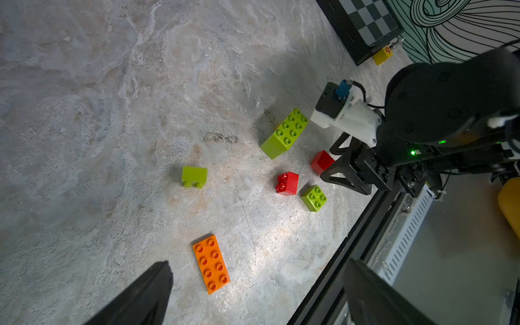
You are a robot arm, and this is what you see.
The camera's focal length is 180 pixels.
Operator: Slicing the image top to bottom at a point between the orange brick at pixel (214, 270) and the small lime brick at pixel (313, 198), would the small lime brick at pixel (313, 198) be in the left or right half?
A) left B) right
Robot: B) right
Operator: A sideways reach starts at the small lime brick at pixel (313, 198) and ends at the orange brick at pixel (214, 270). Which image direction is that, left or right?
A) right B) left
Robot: B) left
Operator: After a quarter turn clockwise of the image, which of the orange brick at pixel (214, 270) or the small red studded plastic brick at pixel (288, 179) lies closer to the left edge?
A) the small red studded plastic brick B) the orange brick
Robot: B) the orange brick
